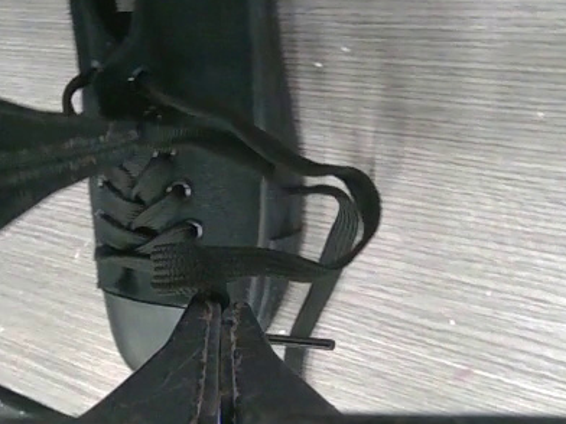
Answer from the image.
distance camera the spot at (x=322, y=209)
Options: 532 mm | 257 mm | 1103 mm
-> 257 mm
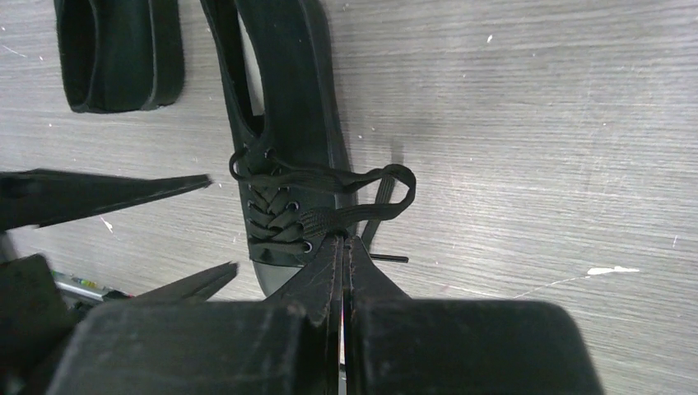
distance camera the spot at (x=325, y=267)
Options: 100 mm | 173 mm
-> 100 mm
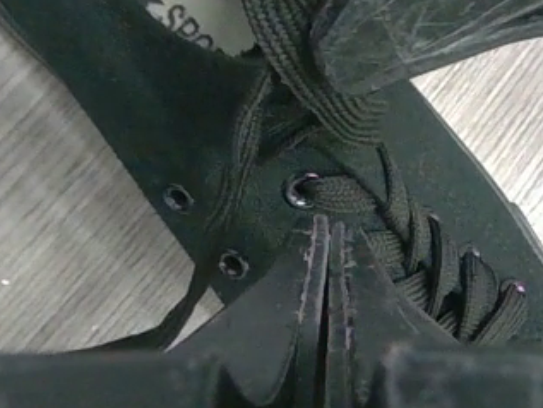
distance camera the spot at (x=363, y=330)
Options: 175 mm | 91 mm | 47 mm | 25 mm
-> 91 mm
